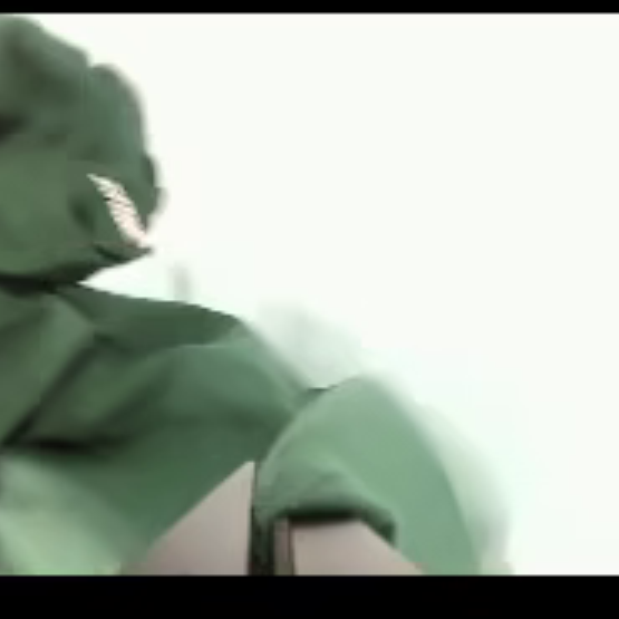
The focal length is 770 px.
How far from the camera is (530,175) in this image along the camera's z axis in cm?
34.6

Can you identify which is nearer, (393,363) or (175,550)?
(175,550)

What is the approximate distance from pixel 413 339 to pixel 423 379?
0.068ft

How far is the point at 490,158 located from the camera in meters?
0.357

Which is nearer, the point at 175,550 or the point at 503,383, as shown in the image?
the point at 175,550

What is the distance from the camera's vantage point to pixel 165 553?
0.134m

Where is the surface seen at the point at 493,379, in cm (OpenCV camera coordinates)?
(8.4, 3.2, 35.6)

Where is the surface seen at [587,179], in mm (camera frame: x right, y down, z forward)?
(115, -54, 330)

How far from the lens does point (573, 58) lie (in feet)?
1.093

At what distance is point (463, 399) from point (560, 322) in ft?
0.190

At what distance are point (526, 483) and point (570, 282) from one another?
0.298 ft

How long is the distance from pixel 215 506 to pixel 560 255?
0.228 meters

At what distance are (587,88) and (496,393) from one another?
135mm

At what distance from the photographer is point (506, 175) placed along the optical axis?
0.352 meters

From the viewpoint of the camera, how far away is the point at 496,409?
355mm

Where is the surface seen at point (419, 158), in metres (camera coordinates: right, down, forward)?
(0.053, -0.072, 0.376)

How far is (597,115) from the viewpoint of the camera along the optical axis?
32.8 cm

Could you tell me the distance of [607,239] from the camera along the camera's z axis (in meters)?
0.325

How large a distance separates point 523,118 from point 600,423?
5.33 inches

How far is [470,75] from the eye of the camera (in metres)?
0.362

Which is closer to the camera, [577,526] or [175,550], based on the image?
[175,550]
